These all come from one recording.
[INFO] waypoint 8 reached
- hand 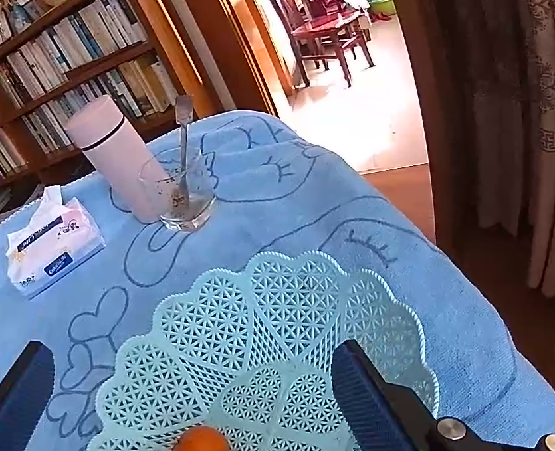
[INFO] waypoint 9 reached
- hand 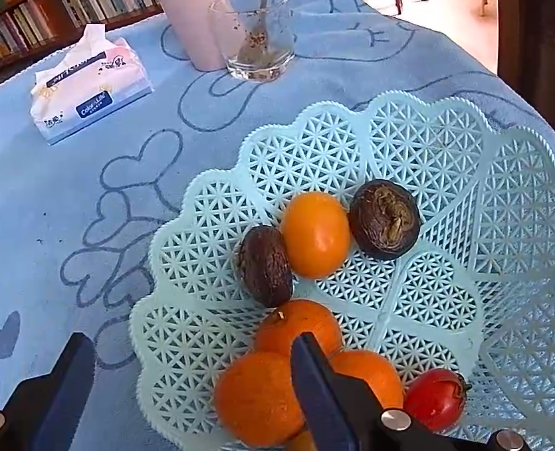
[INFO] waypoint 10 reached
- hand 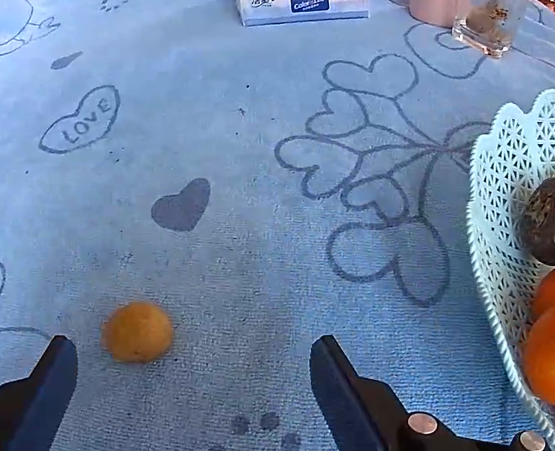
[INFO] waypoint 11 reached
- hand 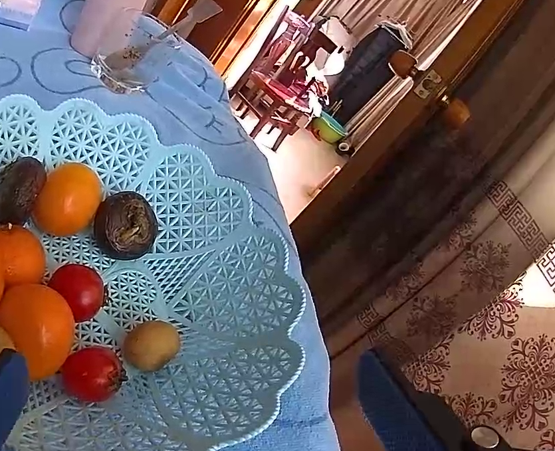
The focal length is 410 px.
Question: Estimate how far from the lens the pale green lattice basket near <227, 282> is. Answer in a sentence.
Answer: The camera depth at the pale green lattice basket near <227, 282> is 24.1 cm.

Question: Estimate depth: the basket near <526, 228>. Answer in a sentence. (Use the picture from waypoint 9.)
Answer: Measured from the camera, the basket near <526, 228> is 17.8 cm away.

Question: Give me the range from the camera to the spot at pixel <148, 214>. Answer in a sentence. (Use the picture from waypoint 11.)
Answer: The spot at pixel <148, 214> appears at a camera distance of 22.9 cm.

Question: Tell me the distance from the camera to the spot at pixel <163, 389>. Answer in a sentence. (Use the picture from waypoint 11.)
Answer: The camera is separated from the spot at pixel <163, 389> by 18.2 cm.

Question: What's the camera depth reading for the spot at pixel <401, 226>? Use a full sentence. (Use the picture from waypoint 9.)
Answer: The camera's distance to the spot at pixel <401, 226> comes out to 19.8 cm.

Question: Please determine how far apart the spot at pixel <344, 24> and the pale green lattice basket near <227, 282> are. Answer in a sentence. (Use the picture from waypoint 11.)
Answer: Taking depth into account, the spot at pixel <344, 24> and the pale green lattice basket near <227, 282> are 508.7 cm apart.

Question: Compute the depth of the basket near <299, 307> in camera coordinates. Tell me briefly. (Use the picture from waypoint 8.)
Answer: The basket near <299, 307> is at a depth of 28.4 cm.

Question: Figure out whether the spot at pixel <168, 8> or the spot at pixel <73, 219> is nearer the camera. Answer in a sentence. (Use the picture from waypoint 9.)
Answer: Between the spot at pixel <168, 8> and the spot at pixel <73, 219>, the nearer to the camera turns out to be the spot at pixel <73, 219>.

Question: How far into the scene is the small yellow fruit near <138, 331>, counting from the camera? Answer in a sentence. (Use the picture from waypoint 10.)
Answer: In camera coordinates, the small yellow fruit near <138, 331> has a depth of 14.9 cm.

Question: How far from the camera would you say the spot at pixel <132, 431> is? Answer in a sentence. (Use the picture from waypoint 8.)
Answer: The camera is separated from the spot at pixel <132, 431> by 24.2 cm.

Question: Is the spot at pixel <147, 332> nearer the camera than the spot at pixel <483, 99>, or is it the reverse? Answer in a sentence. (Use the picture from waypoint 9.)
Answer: Between the spot at pixel <483, 99> and the spot at pixel <147, 332>, the nearer to the camera turns out to be the spot at pixel <147, 332>.

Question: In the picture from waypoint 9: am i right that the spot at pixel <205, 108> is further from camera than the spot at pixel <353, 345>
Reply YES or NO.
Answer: YES

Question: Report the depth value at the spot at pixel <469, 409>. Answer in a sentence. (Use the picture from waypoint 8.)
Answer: Seen from the camera, the spot at pixel <469, 409> lies at a depth of 20.0 cm.

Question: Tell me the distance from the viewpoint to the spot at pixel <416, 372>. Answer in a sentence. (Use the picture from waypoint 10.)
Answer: The estimated depth of the spot at pixel <416, 372> from the camera is 15.3 cm.

